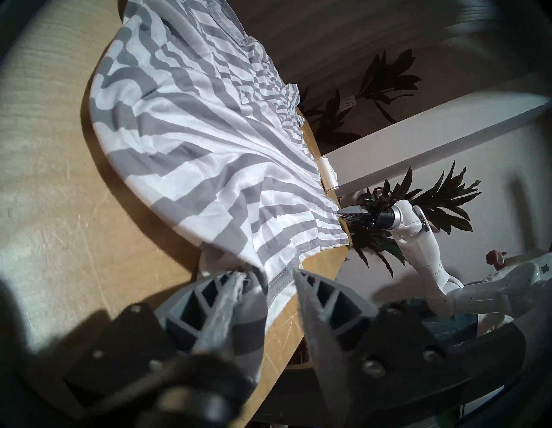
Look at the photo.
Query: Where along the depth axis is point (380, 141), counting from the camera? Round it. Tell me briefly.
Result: Approximately 1.09m.
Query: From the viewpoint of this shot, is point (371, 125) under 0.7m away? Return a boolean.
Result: False
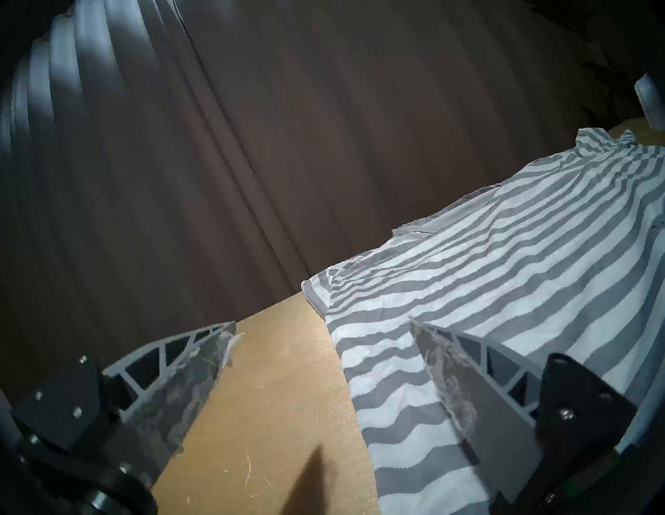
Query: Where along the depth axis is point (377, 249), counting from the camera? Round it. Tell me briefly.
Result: Approximately 0.42m.
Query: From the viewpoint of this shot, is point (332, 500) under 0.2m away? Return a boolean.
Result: True
